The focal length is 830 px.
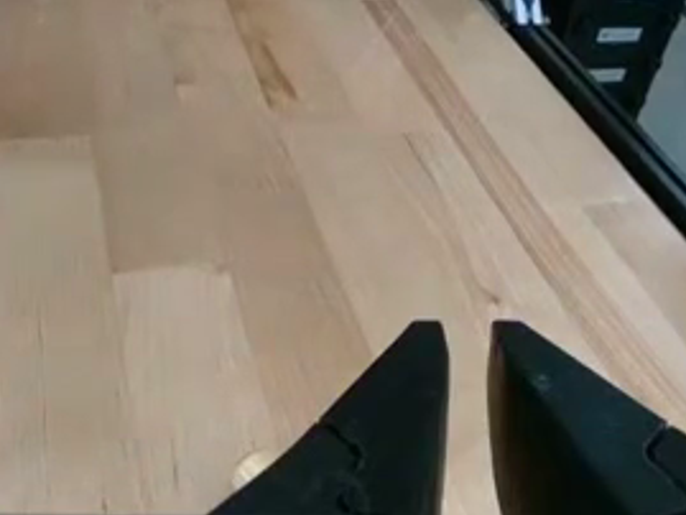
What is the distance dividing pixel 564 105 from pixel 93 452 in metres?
0.350

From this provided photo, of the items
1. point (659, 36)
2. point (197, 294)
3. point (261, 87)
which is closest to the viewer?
point (197, 294)

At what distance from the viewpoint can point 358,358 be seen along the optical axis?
0.337 meters

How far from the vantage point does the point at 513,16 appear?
22.74 inches

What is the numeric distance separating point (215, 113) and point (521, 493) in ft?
1.265

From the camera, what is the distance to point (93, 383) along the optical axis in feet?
1.023

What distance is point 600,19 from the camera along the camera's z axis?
0.715 m

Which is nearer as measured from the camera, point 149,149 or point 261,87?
point 149,149

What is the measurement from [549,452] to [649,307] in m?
0.330

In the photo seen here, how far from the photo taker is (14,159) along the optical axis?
1.309 ft

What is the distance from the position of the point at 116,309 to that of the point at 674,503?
301 mm

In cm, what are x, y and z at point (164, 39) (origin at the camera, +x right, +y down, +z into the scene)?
(-10.7, -13.2, 49.8)

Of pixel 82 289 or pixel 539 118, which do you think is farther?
pixel 539 118

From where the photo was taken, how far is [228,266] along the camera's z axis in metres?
0.364

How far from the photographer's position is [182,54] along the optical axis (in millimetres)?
488

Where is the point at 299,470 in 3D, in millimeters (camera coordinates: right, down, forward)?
(-3, 17, 67)

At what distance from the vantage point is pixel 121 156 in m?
0.409

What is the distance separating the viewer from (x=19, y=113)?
42.5 cm

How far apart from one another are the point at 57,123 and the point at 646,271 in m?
0.305

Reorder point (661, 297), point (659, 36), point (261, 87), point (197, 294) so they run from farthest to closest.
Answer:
point (659, 36) → point (261, 87) → point (661, 297) → point (197, 294)

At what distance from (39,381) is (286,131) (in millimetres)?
194

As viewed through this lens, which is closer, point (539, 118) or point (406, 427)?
point (406, 427)

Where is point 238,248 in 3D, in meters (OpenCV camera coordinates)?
(-0.046, -0.004, 0.373)
